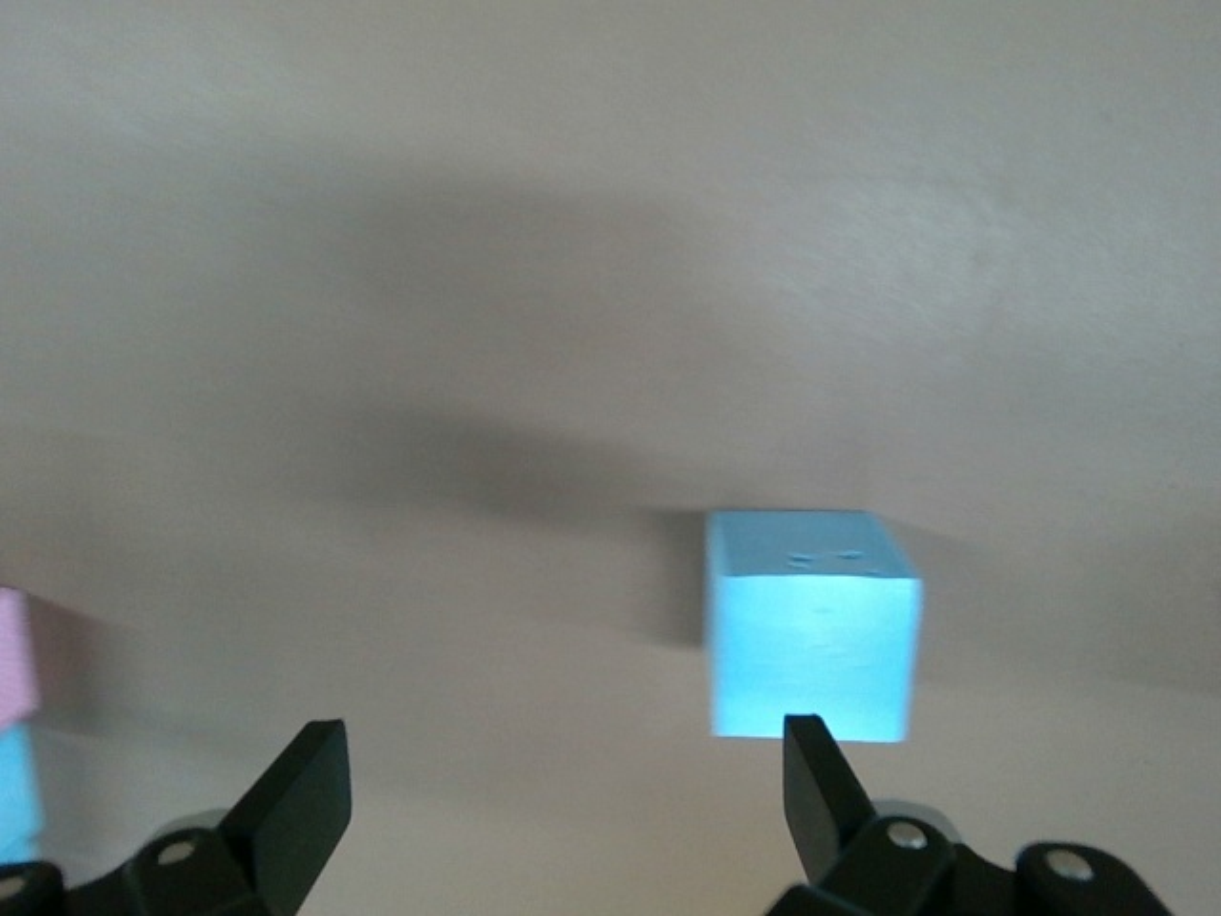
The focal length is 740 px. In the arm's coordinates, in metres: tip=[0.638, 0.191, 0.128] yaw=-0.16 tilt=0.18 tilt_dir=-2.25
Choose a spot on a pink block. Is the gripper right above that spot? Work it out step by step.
Pink block: at (20, 687)
Going straight down, the gripper lands at: (614, 525)
Error right in the picture ≈ -0.264 m
Error up in the picture ≈ -0.081 m
Picture right, in the arm's axes = (cos(yaw), sin(yaw)) = (cos(-0.16), sin(-0.16)) = (0.987, -0.159)
Picture up, in the arm's axes = (-sin(yaw), cos(yaw)) = (0.159, 0.987)
Move = error right × picture right + error up × picture up = -0.264 × (0.987, -0.159) + (-0.081) × (0.159, 0.987) = (-0.273, -0.038) m
New position = tip + move = (0.638, 0.191) + (-0.273, -0.038) = (0.365, 0.153) m
Distance to move = √((-0.273)² + (-0.038)²) = 0.276 m
Lined up (within 0.02 m)? 0.276 ≥ 0.02, so no
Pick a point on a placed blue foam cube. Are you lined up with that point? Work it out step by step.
Placed blue foam cube: at (815, 592)
Going straight down, the gripper lands at: (614, 525)
Error right in the picture ≈ 0.068 m
Error up in the picture ≈ 0.000 m
Picture right, in the arm's axes = (cos(yaw), sin(yaw)) = (cos(-0.16), sin(-0.16)) = (0.987, -0.159)
Picture up, in the arm's axes = (-sin(yaw), cos(yaw)) = (0.159, 0.987)
Move = error right × picture right + error up × picture up = 0.068 × (0.987, -0.159) + 0.000 × (0.159, 0.987) = (0.067, -0.011) m
New position = tip + move = (0.638, 0.191) + (0.067, -0.011) = (0.705, 0.180) m
Distance to move = √(0.067² + (-0.011)²) = 0.068 m
Lined up (within 0.02 m)? 0.068 ≥ 0.02, so no
